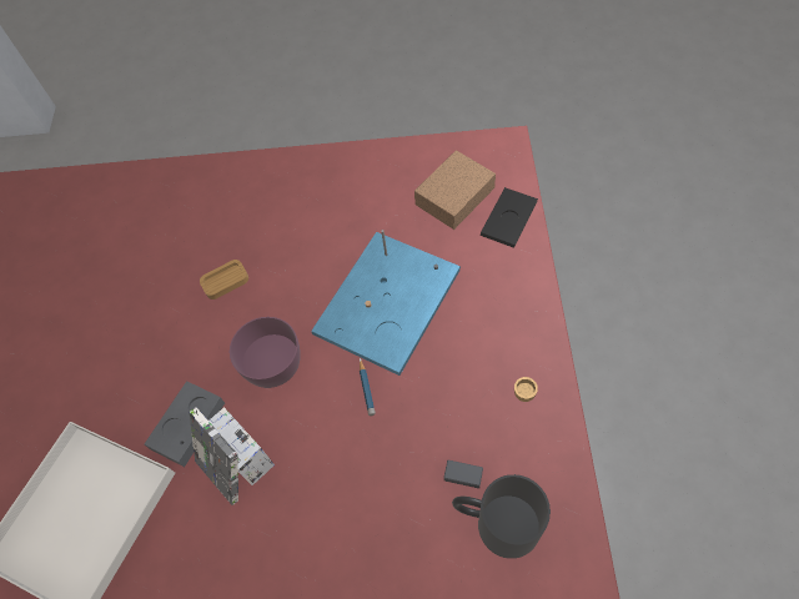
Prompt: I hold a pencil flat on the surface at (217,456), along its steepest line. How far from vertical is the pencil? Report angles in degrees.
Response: Around 19°

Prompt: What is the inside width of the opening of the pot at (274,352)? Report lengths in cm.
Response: Around 9.9 cm

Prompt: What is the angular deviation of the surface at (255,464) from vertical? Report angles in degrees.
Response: Around 0°

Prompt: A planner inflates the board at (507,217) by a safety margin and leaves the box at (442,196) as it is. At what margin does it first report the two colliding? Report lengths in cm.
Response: Around 1.8 cm

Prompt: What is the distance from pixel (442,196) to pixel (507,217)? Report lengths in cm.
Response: Around 11.6 cm

